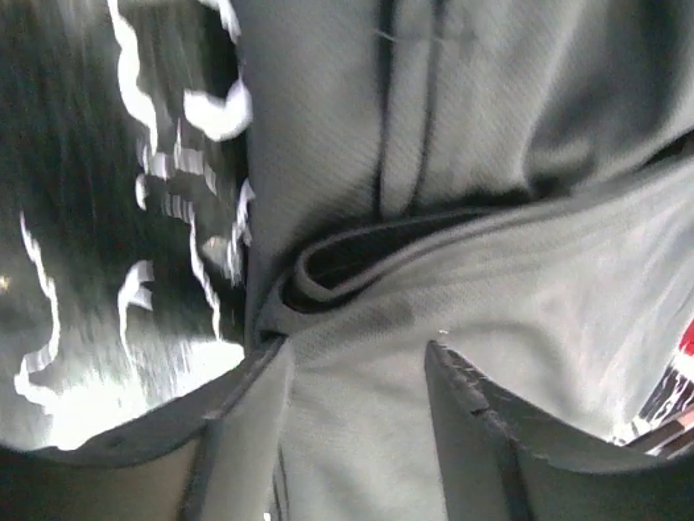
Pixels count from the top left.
pixel (x=153, y=304) range from camera: 12.7 centimetres
pixel (x=582, y=206) distance from viewpoint: 16.5 centimetres
farther from lens, pixel (x=467, y=519) or pixel (x=294, y=344): pixel (x=294, y=344)
